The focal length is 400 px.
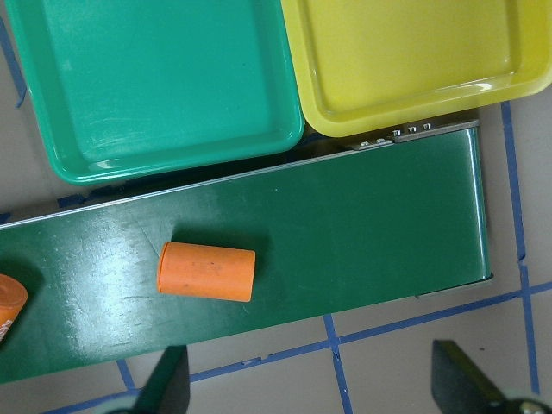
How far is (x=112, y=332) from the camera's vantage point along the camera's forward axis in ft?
1.263

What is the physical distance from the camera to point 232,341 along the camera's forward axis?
18.41 inches

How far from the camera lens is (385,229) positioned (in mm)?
376

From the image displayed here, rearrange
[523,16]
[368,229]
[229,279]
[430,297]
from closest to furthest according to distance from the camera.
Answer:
[229,279], [368,229], [523,16], [430,297]

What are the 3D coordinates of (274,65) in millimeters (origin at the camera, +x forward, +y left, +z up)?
(399, 3, 140)

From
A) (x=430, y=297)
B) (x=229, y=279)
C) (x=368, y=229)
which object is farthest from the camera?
(x=430, y=297)

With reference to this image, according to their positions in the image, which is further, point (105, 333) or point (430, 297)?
point (430, 297)

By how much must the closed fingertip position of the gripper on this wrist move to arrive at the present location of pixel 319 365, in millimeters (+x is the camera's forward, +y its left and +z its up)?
(321, -38, -132)

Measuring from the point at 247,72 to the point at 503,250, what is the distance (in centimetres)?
35.1

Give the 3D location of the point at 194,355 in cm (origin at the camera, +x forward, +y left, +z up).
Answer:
(46.9, 9.7, -17.4)

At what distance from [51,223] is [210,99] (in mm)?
189

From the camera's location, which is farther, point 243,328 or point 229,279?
point 243,328

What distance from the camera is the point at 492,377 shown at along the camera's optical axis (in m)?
0.501

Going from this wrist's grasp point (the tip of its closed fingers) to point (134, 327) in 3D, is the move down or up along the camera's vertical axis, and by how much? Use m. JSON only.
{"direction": "down", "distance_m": 0.058}

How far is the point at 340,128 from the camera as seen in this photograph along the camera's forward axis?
1.288 feet

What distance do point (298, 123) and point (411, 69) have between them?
13.3 cm

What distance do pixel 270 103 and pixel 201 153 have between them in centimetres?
8.7

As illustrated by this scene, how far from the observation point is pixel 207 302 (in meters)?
0.385

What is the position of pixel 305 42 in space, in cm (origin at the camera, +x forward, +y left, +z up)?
(38.1, -2.6, 15.6)

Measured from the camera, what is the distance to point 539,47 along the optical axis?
15.63 inches

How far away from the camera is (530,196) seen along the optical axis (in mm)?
452

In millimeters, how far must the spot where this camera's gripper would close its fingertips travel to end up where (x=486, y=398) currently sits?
68

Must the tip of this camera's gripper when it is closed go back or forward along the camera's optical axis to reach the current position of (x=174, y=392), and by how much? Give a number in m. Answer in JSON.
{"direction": "back", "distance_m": 0.033}

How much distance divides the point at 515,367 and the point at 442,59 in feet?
1.269

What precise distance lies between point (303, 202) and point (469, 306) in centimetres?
26.4

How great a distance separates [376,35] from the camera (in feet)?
1.325

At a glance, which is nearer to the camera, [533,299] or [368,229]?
[368,229]
